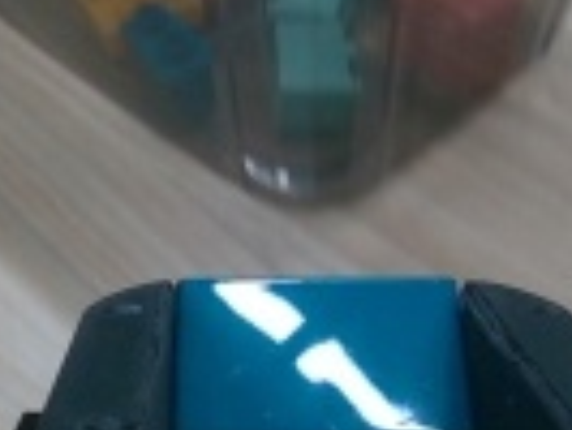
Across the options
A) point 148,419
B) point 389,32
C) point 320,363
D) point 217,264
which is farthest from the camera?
point 217,264

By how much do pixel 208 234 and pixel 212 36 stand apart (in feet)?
0.18

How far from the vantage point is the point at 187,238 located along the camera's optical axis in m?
0.25

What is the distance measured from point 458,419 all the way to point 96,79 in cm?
21.9

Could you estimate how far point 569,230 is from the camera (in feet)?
0.82

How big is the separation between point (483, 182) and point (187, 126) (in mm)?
84

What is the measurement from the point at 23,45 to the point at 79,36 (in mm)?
43

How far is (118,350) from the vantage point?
0.08 m

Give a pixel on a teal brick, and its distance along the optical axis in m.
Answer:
[320, 359], 0.094 m

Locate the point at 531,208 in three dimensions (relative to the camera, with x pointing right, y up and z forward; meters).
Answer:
(0.066, 0.001, 0.257)

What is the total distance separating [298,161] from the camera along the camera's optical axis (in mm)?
242

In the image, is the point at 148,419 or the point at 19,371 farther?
the point at 19,371

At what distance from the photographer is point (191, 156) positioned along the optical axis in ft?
0.89

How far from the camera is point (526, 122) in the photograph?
0.28 metres

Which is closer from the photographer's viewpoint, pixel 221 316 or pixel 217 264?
pixel 221 316

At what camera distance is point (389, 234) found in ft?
0.83

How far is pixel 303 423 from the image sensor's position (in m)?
0.09

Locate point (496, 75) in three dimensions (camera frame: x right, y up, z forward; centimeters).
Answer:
(6.0, 4.0, 27.7)
